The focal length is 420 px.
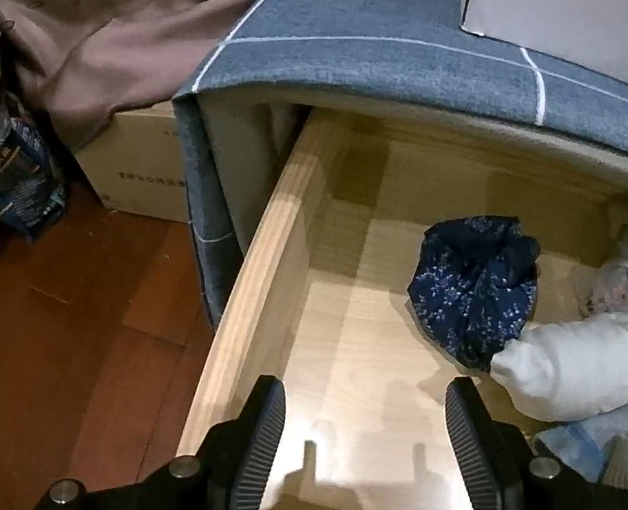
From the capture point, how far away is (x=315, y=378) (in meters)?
0.233

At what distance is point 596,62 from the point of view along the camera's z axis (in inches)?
6.11

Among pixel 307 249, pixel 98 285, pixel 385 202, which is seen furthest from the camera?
pixel 98 285

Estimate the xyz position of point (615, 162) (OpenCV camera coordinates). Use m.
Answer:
(0.115, -0.038, 0.131)

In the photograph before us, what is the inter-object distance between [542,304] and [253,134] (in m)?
0.210

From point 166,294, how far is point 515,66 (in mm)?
596

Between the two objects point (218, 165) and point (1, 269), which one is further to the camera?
point (1, 269)

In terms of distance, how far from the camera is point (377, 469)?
0.207 m

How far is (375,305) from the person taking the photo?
0.836 feet

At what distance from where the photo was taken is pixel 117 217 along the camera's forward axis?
0.714 m

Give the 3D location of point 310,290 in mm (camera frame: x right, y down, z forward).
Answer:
(-2, 22, 260)

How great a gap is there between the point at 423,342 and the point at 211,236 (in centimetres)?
14.6

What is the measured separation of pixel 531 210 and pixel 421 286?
0.131 m

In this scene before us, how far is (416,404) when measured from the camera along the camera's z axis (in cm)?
22.4

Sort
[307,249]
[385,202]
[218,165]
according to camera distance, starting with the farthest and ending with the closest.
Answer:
[385,202], [307,249], [218,165]

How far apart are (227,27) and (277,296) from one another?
455 millimetres

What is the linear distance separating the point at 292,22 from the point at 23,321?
0.709m

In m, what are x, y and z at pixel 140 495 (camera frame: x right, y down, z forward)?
(-0.034, 0.044, 0.065)

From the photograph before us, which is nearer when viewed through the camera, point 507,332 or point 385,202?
point 507,332

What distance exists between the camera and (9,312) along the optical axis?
62.6 cm

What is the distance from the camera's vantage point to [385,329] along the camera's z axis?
24.7 centimetres

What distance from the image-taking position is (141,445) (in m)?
0.514
